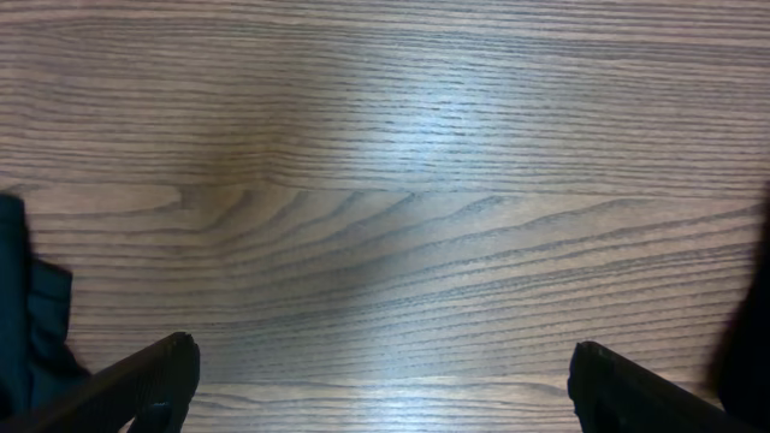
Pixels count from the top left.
(1) Distance and direction, both horizontal and vertical, from the gripper's aim to the black garment at (41,371)? Roughly is fine.
Solution: Left 193 mm, down 100 mm.
(2) How far forward is the black garment at (41,371), measured from the fingertips along where the gripper points? Roughly is fine.
Solution: Roughly 85 mm.
